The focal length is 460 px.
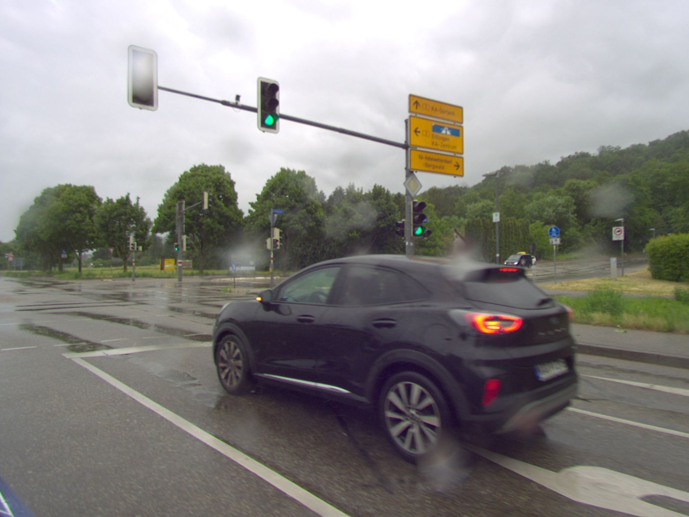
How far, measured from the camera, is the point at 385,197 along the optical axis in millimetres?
55256

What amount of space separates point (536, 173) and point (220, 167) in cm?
3883

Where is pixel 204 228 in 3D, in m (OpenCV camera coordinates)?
(-14.50, -3.10, 48.47)

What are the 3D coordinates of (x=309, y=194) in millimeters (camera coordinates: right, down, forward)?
(-3779, -6765, 50313)

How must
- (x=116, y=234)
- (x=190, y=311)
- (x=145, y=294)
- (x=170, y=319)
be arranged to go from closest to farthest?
(x=170, y=319)
(x=190, y=311)
(x=145, y=294)
(x=116, y=234)

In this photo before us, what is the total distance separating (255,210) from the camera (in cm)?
5078

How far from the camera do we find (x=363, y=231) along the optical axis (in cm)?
5364

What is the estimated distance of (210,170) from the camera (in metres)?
52.2

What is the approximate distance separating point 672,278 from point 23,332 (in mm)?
31054

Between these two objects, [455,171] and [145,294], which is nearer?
[455,171]

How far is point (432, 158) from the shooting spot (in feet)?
49.8

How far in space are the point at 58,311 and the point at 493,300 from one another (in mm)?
15713

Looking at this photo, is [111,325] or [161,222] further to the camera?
[161,222]

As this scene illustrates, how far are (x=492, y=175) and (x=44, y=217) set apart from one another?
66.1 meters

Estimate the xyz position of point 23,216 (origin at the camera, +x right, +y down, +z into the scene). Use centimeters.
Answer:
(-4964, -643, 7336)

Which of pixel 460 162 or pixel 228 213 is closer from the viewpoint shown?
pixel 460 162

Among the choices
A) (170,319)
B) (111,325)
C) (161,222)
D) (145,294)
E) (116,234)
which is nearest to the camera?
(111,325)

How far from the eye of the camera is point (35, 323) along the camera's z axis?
11902mm

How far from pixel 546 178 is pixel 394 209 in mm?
30698

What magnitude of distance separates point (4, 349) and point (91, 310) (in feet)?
24.1

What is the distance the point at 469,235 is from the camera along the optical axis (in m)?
71.8

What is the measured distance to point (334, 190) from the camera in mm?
70955

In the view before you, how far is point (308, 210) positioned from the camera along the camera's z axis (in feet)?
161
